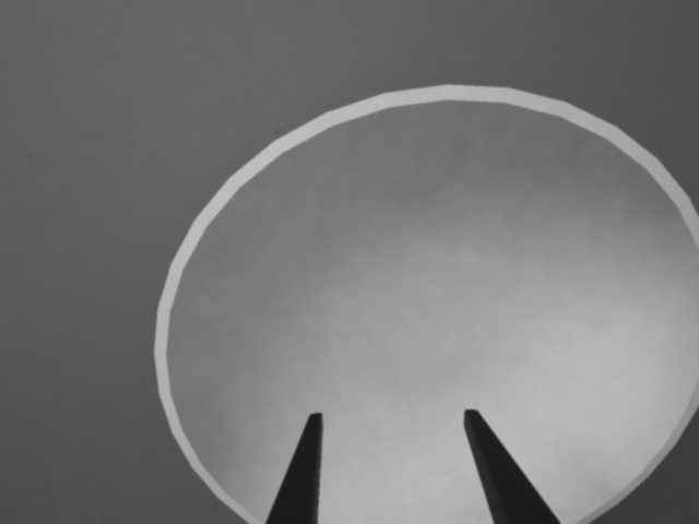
The along-axis distance from the fingertips to the bowl at (x=436, y=309) works out to 0.05 m.
The distance between the camera and the surface at (x=464, y=126) comes out to 0.11 m.
Looking down the gripper's axis, the fingertips are behind the surface at (x=391, y=248) by 0.05 m.
To grasp the bowl at (x=436, y=309), the jaws have to slide right.
